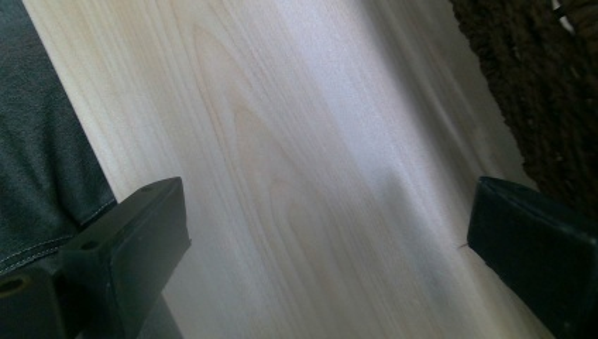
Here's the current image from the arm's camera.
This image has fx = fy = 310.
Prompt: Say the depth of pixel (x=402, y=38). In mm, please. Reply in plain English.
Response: Looks like 138 mm.

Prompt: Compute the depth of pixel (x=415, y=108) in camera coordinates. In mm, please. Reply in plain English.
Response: Around 138 mm.

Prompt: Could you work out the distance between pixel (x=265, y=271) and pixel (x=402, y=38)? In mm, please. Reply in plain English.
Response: Looks like 123 mm.

